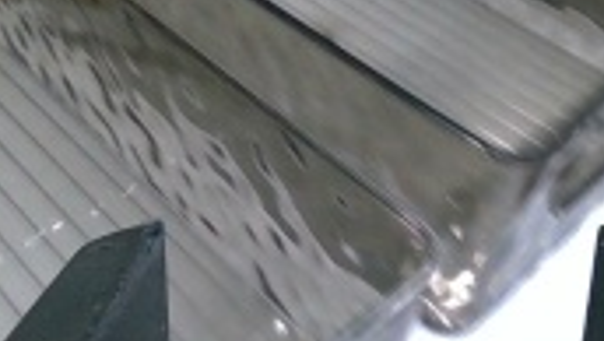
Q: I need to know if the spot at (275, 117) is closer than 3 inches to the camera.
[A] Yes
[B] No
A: [B]
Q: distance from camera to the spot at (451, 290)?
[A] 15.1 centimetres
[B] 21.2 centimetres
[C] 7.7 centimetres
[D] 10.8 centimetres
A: [B]
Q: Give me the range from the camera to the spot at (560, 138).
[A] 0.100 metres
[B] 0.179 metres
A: [B]
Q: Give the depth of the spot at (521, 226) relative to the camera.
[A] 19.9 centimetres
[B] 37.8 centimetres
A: [A]
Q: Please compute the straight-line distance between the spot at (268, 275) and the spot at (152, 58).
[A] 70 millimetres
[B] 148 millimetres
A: [A]
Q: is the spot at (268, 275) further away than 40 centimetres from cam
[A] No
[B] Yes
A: [A]
